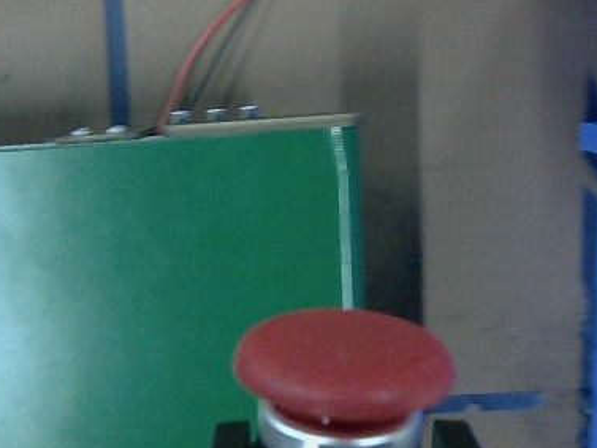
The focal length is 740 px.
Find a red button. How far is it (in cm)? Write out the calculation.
Position in the image: (352, 371)
Edge pixels: (236, 350), (451, 389)
Span in the image = √((451 − 236)² + (389 − 350)²) = 219 px
True span ≈ 4.1 cm
Depth = focal length × true span ÷ span in the image = 740 × 4.1 ÷ 219 = 13.9 cm
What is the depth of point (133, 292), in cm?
31.3
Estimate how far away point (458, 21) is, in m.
0.363
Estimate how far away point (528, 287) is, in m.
0.384
